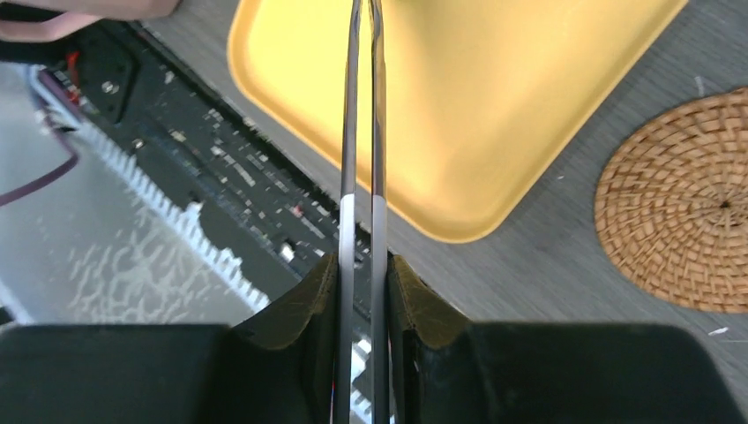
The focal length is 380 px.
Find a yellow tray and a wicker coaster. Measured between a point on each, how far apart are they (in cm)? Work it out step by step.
Yellow tray: pixel (507, 66), depth: about 20.5 cm
Wicker coaster: pixel (671, 199), depth: about 18.5 cm
Offset in the image plane: about 10.3 cm
Depth offset = 20.5 - 18.5 = 2.0 cm
Total distance = sqrt(offset in the image plane^2 + depth offset^2) = sqrt(10.3^2 + 2.0^2) = 10.5 cm
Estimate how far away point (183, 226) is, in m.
0.350
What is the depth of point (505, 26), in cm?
20.0
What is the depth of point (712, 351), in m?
0.198
